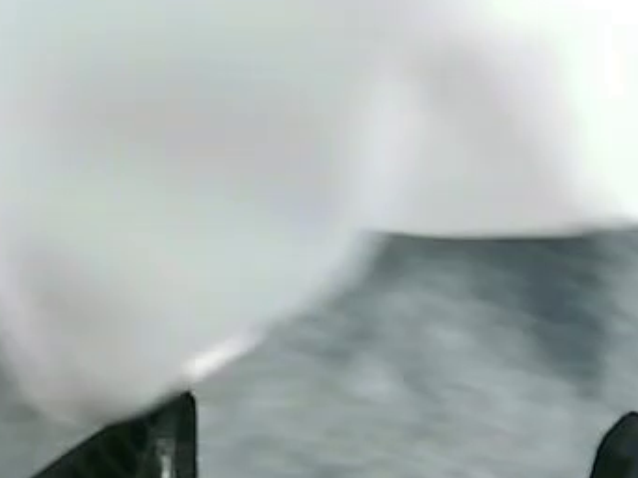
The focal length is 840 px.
camera range to the spot at (159,151) ... 11.3 centimeters
more distant of the spot at (118,159) / the spot at (425,369) ... the spot at (425,369)
the spot at (599,38) observed depth ... 12.0 centimeters
